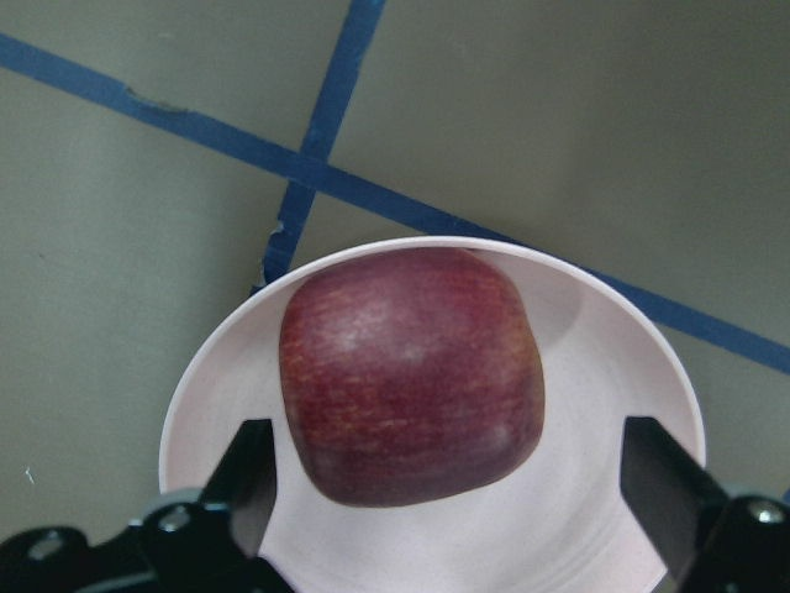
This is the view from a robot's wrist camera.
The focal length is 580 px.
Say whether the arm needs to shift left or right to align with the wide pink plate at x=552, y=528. The answer is right.
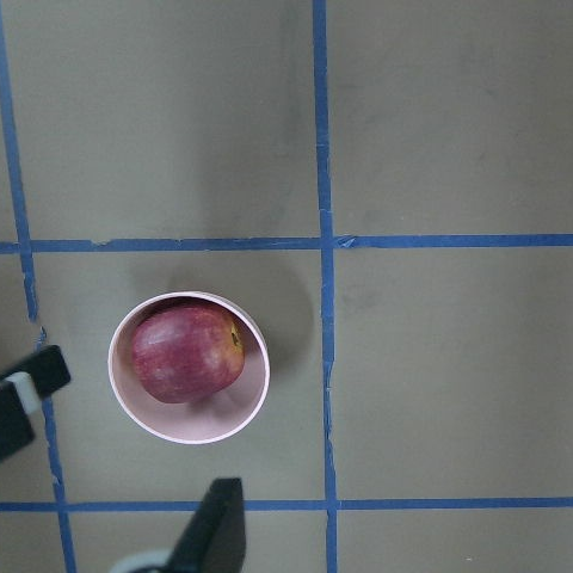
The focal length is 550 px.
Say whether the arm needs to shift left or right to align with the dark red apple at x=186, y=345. The answer is left.
